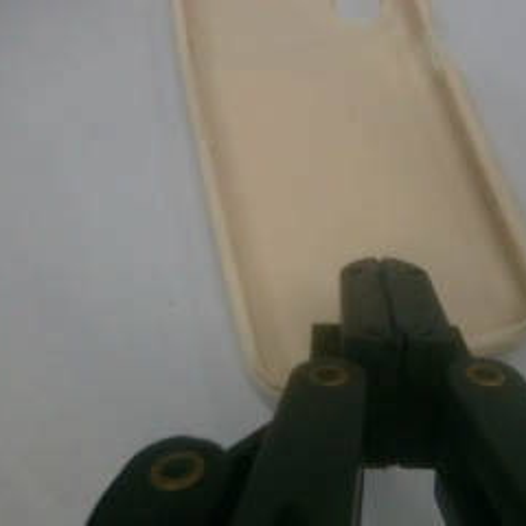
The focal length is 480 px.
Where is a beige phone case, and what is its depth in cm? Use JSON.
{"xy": [353, 176], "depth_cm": 14.7}
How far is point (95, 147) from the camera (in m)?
0.155
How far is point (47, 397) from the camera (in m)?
0.129
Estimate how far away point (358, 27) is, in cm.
16.6
